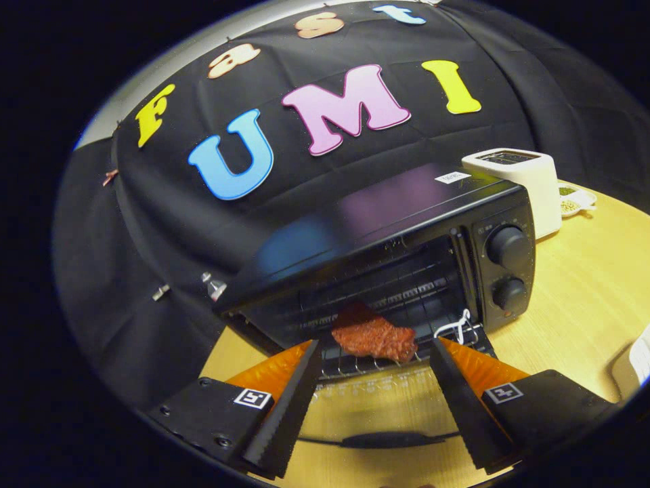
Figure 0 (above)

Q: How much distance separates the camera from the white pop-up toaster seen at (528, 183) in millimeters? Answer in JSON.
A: {"estimate_mm": 207}
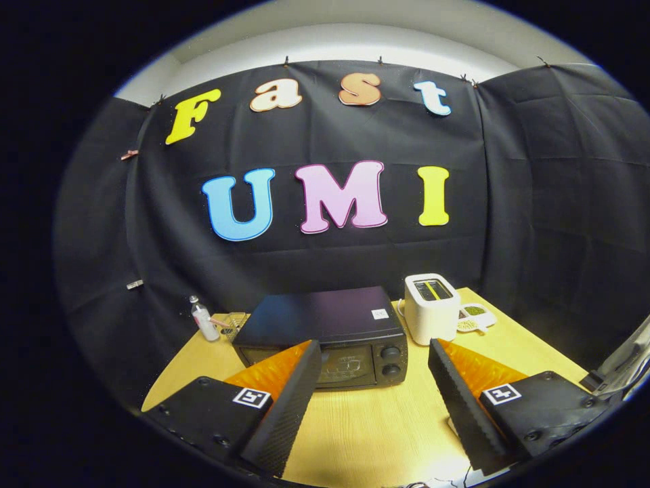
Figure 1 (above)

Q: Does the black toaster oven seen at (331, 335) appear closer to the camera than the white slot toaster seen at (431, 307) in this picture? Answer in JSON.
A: {"estimate": true}
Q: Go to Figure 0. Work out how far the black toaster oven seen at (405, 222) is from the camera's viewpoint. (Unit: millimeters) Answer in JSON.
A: {"estimate_mm": 148}
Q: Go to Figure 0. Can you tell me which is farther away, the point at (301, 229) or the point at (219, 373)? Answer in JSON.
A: {"estimate": "point at (219, 373)"}
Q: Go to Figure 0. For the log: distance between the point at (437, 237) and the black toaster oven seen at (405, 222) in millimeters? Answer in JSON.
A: {"estimate_mm": 25}
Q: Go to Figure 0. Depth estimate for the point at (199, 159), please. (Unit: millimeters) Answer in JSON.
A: {"estimate_mm": 669}
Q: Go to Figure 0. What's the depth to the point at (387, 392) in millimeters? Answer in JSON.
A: {"estimate_mm": 198}
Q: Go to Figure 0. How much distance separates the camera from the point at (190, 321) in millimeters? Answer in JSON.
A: {"estimate_mm": 741}
